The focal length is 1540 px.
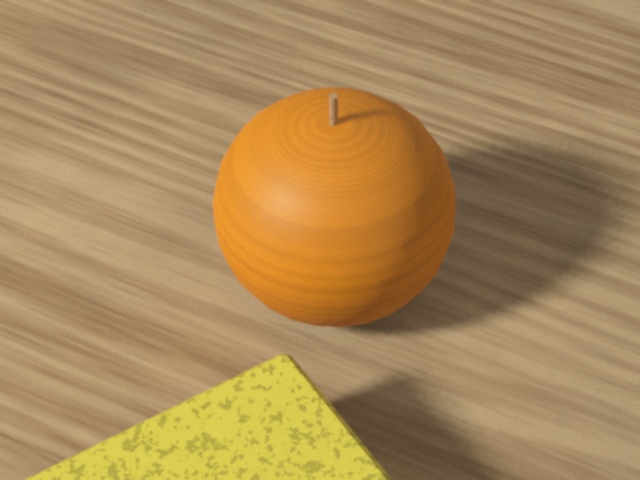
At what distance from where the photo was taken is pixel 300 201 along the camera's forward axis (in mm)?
427

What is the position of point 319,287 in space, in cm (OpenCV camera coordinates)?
(0.0, 1.3, 43.4)

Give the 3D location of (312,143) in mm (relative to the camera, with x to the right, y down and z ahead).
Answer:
(-2, -27, 432)

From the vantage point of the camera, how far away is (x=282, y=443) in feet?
1.320

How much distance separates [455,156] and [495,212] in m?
0.030

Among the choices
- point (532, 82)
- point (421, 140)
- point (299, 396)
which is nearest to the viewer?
point (299, 396)

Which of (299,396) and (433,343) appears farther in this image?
(433,343)

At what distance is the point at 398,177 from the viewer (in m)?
0.431

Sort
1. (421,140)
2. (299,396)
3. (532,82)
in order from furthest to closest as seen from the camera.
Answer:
(532,82)
(421,140)
(299,396)

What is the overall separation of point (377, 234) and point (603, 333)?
87 millimetres

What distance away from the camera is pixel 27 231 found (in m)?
0.503

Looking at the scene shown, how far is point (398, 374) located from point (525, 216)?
0.260 ft

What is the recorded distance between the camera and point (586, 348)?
1.524ft

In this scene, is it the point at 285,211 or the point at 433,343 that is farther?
the point at 433,343

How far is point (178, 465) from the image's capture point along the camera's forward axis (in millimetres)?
398

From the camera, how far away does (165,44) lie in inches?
22.43

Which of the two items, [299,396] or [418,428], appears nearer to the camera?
[299,396]

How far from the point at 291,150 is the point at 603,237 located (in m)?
0.121

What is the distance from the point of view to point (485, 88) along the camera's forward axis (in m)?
0.549

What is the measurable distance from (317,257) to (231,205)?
3.1 centimetres

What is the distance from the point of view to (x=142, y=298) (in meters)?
0.481

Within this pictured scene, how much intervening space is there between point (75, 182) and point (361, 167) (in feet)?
0.428

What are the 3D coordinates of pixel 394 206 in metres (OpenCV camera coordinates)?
(0.021, -0.009, 0.429)
